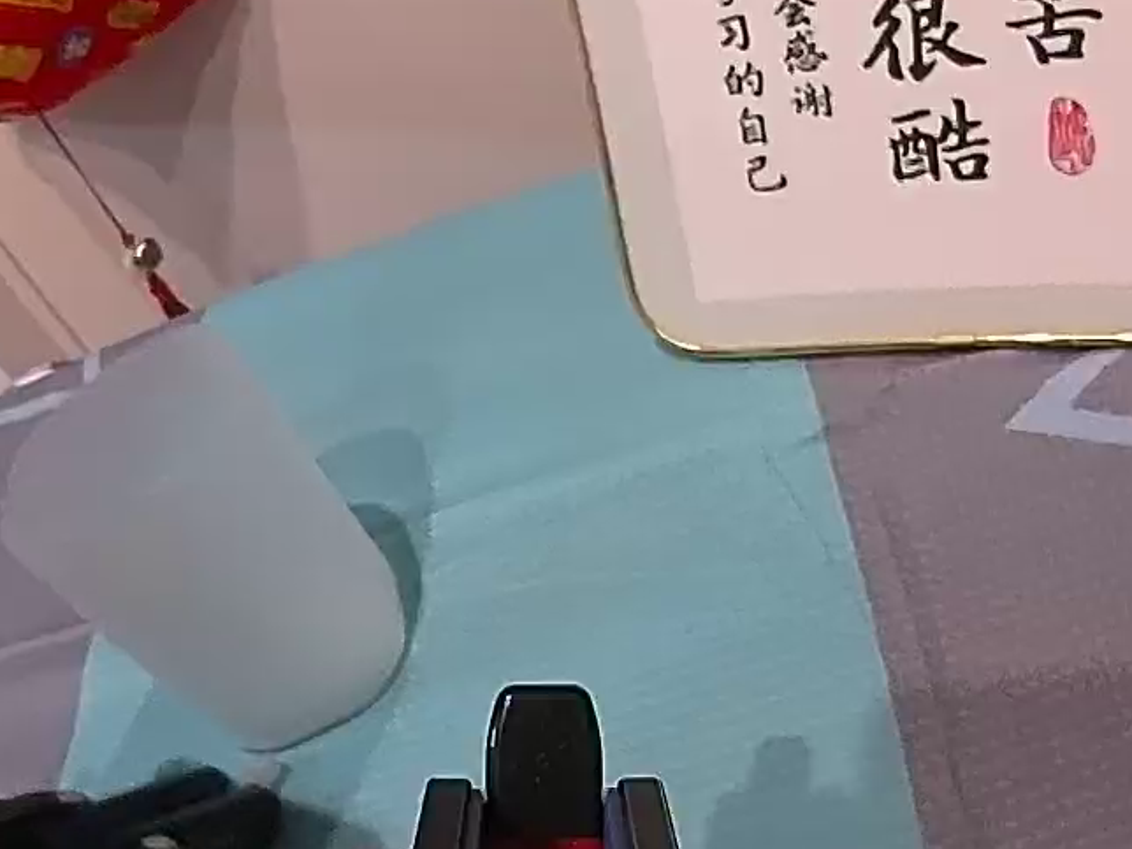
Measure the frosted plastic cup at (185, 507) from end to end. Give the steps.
Physical size ≈ 11.7 cm
Edges: (64, 399), (384, 685)
Size in the image = √((384 − 64)² + (685 − 399)²) = 429 px
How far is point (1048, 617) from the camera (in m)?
0.226
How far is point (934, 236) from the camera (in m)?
0.275
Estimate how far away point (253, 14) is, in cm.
58.4
